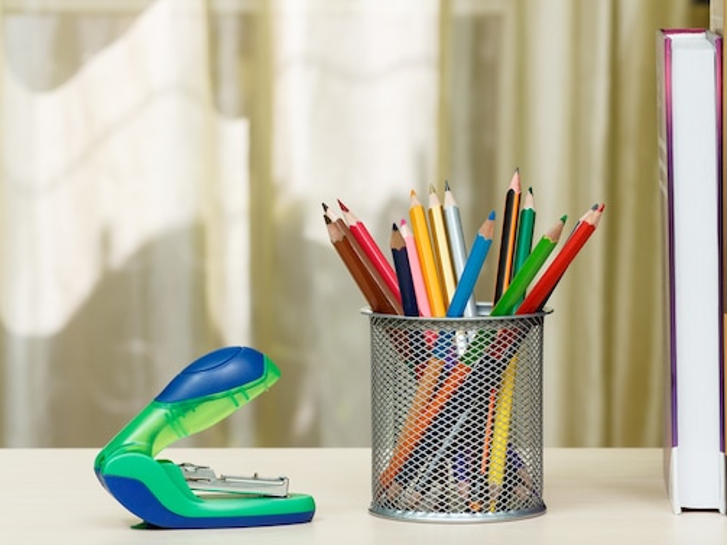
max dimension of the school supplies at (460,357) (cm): 17
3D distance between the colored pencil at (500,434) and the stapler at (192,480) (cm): 15
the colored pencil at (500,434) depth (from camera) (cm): 98
